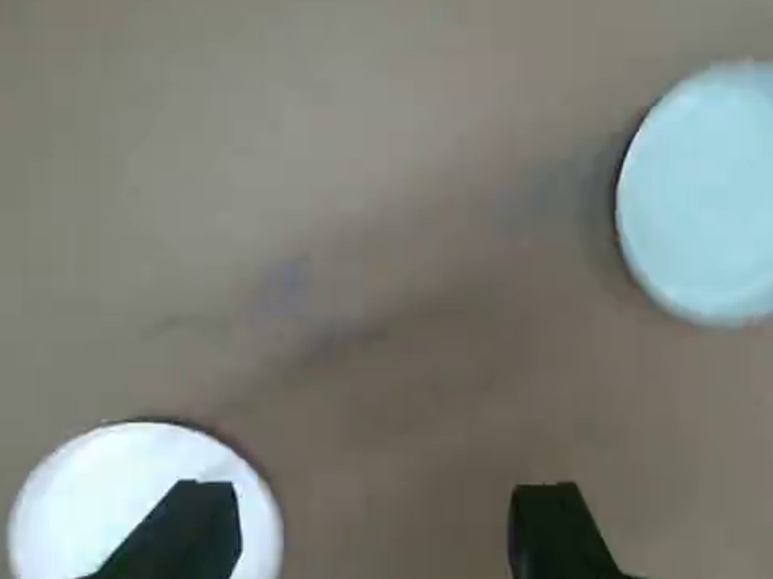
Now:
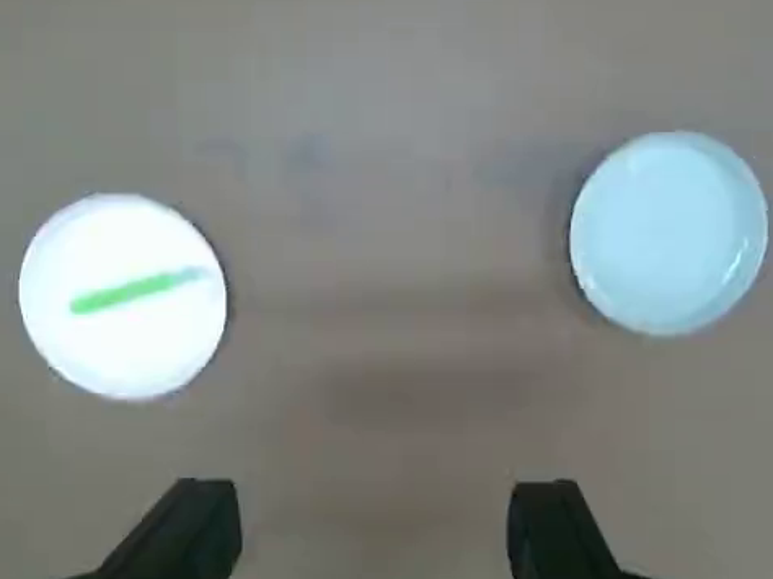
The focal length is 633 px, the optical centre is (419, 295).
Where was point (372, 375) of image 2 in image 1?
[467, 498]
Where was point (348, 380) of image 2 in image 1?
[442, 516]
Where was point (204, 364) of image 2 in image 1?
[274, 575]
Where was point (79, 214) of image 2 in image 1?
[53, 475]
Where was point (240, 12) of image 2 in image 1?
[134, 160]
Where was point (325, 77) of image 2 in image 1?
[267, 191]
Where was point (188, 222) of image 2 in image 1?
[183, 427]
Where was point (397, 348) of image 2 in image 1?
[481, 456]
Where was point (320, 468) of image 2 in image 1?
out of view
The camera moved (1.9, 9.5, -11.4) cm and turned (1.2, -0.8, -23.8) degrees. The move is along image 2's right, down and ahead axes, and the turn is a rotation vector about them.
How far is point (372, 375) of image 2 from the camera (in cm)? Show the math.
Same point in image 1: (467, 498)
Lens distortion: small
Without the rotation = (467, 498) rotated by (-1.2, 0.8, 23.8) degrees = (387, 516)
Parallax in y = 516 - 375 = 141 px
Pixels from centre = 516 - 295 = 221 px
Depth = (focal length * move down - pixels from centre * move ahead) / parallax = (633 * 9.5 - 221 * (-11.4)) / 141 = (6013.5 - (-2519.4)) / 141 = 8532.9 / 141 = 60.5 cm
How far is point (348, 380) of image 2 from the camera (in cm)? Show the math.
Same point in image 1: (442, 516)
Lens distortion: small
Without the rotation = (442, 516) rotated by (-1.2, 0.8, 23.8) degrees = (356, 523)
Parallax in y = 523 - 380 = 143 px
Pixels from centre = 523 - 295 = 228 px
Depth = (focal length * move down - pixels from centre * move ahead) / parallax = (633 * 9.5 - 228 * (-11.4)) / 143 = (6013.5 - (-2599.2)) / 143 = 8612.7 / 143 = 60.2 cm
